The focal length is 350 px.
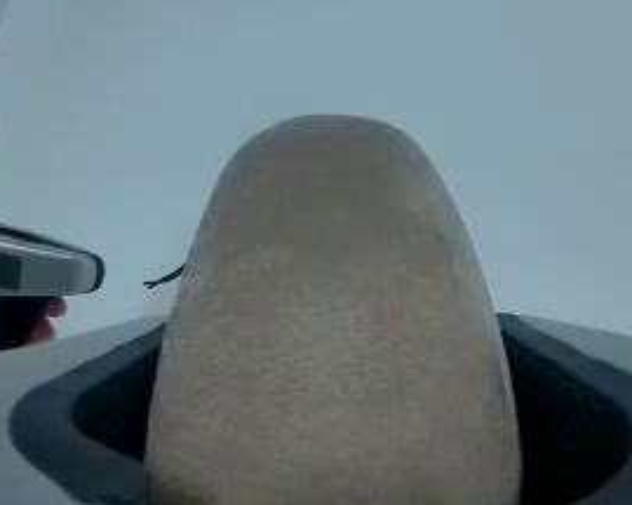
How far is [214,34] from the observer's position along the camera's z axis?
0.712 metres

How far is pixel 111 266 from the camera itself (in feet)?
2.877

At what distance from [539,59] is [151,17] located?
99.9 centimetres

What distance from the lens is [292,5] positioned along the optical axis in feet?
2.018

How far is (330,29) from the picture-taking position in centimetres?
58.1

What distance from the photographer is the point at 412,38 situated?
51.4 centimetres

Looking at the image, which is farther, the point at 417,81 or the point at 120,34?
the point at 120,34

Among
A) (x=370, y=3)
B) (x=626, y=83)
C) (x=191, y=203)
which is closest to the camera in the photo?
(x=626, y=83)

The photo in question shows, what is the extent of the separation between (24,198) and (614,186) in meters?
1.626

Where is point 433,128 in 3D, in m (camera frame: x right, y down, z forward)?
(0.188, -0.192, 0.517)

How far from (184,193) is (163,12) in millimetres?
541

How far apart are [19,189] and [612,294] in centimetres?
165.2

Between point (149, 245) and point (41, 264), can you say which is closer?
point (41, 264)

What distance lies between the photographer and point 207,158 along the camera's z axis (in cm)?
72.6

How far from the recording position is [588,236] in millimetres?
434

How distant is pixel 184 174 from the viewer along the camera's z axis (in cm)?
75.8

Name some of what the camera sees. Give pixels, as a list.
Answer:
- glasses case [332, 421]

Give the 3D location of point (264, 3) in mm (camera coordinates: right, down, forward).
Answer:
(-127, -535, 646)
